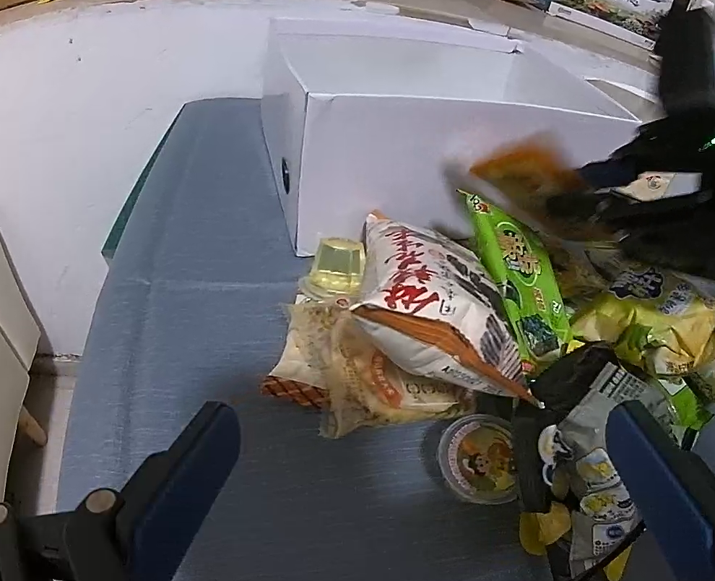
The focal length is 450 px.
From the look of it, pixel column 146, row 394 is 0.22 metres from the camera.
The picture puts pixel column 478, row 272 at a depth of 0.20 metres.
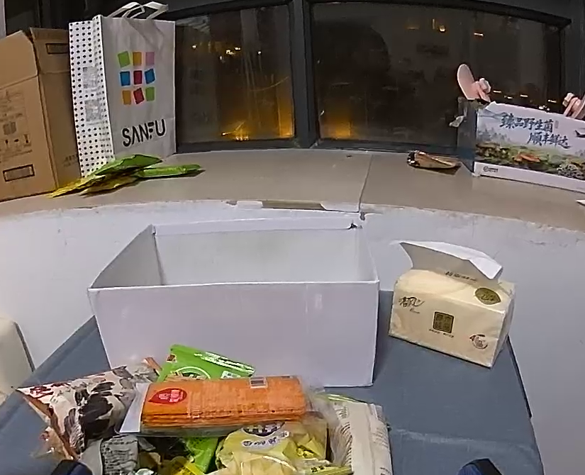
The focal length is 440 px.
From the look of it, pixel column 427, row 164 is 0.85 metres from the camera.
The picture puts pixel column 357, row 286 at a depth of 0.39 metres.
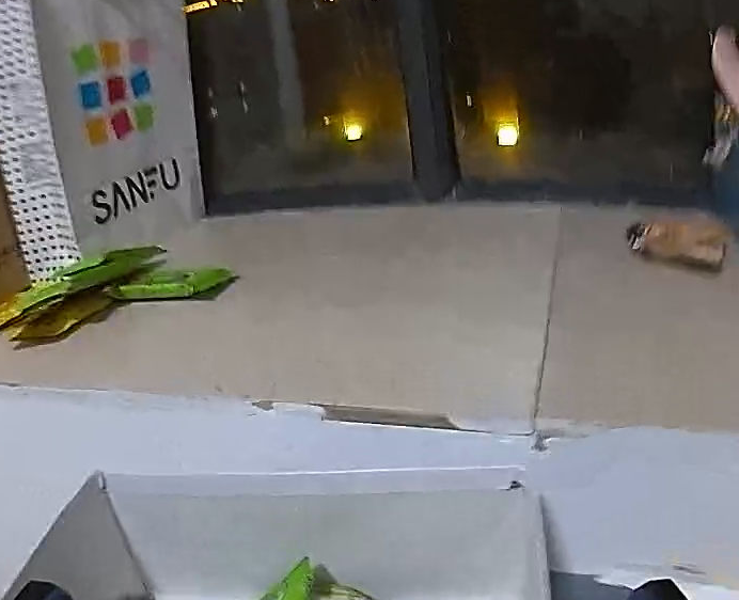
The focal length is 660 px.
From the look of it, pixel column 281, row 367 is 0.50 metres from the camera.
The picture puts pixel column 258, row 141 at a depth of 1.00 metres.
